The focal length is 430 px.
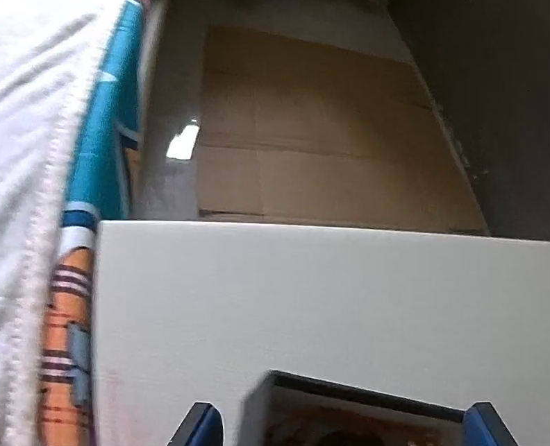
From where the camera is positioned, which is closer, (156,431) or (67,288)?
(156,431)

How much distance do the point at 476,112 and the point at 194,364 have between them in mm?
1107

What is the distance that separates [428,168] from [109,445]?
102.3cm

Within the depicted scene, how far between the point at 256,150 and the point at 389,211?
0.320 m

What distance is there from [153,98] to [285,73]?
0.369 m

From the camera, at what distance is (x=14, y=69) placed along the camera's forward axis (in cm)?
28.8

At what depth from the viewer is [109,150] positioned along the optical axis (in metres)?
0.313

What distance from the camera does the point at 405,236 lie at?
11.35 inches

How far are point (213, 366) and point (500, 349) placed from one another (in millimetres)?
193

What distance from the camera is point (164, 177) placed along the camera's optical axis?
831 mm

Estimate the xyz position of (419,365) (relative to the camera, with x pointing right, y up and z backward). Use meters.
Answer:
(0.086, -0.084, -0.234)

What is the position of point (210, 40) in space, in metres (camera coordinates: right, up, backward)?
(-0.195, 0.521, -1.132)

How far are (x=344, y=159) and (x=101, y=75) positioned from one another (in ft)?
2.387

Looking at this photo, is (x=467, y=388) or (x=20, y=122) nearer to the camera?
(x=467, y=388)

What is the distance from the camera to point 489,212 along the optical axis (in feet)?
3.226

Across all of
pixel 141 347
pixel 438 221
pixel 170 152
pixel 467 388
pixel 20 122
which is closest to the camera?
pixel 141 347

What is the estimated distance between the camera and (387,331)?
241 millimetres

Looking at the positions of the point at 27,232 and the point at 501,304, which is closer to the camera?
the point at 27,232

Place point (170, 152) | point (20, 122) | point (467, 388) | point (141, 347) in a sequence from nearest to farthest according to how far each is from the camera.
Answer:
point (141, 347) < point (467, 388) < point (20, 122) < point (170, 152)

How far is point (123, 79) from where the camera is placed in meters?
0.344

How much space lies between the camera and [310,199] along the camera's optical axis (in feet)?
2.901

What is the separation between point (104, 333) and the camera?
0.199 metres

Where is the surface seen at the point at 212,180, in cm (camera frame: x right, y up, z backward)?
(-12.5, 8.7, -85.3)
